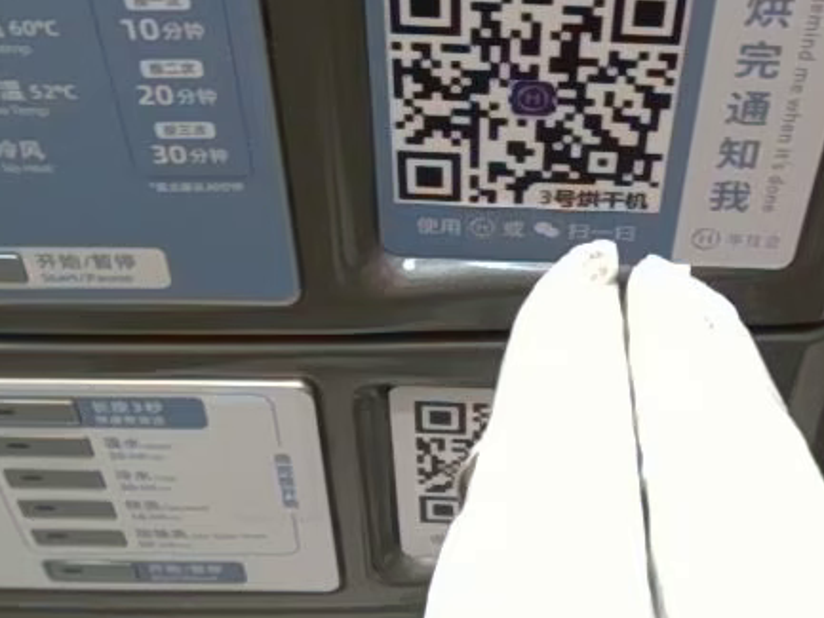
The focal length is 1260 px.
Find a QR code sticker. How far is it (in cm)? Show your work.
Location: (535, 57)
Edge pixels: (387, 84), (680, 94)
Apparent span = √((680 - 387)² + (94 - 84)²) = 293 px
Real span ≈ 6.1 cm
Distance from the camera = focal length · real span / apparent span = 1260 · 6.1 / 293 = 26.2 cm
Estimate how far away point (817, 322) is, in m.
0.32
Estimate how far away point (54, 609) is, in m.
0.41
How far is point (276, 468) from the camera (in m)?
0.35
